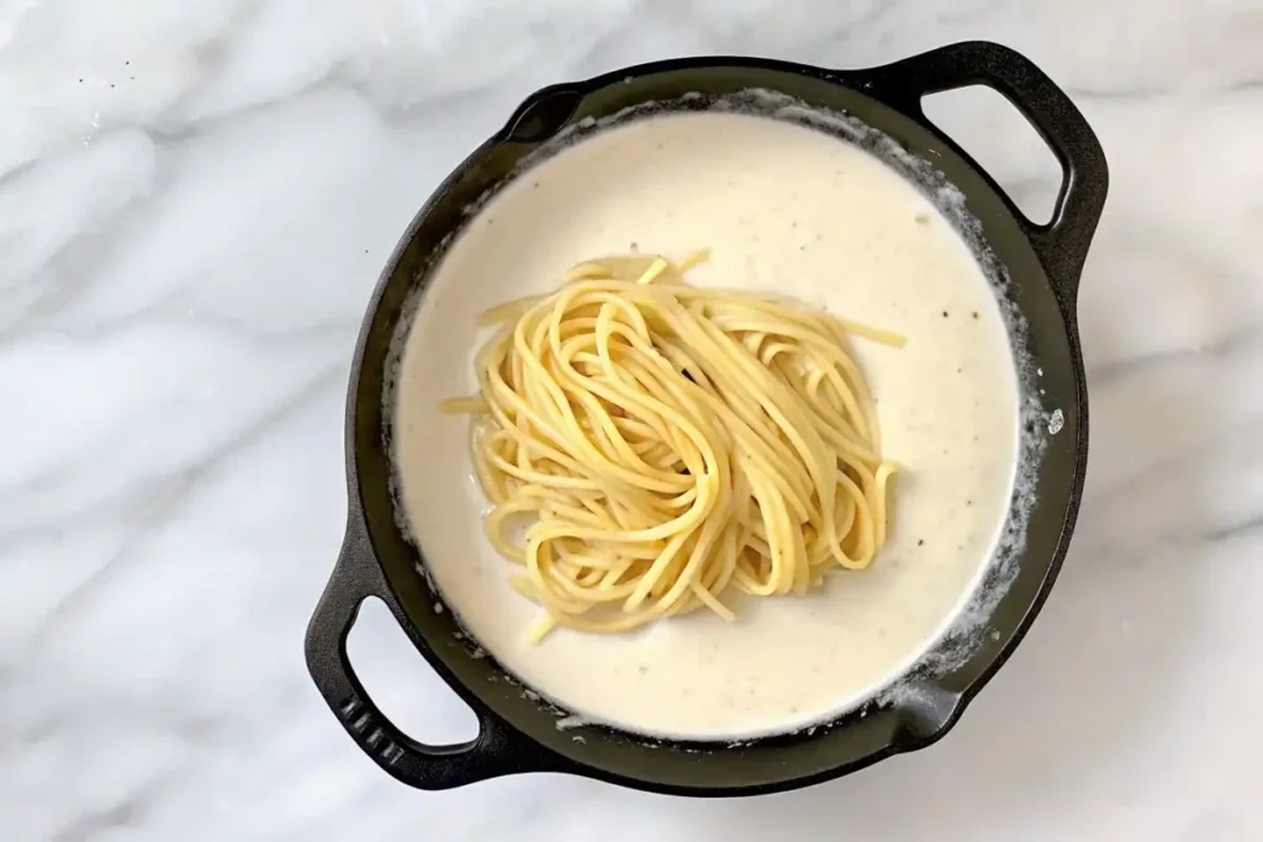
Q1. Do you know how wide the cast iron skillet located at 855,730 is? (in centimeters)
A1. 28.8 centimeters wide.

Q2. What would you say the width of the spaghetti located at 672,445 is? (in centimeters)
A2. About 18.4 centimeters across.

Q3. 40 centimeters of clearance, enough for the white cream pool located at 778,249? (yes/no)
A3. Yes

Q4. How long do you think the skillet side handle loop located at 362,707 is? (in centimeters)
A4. Somewhere around 9.0 centimeters.

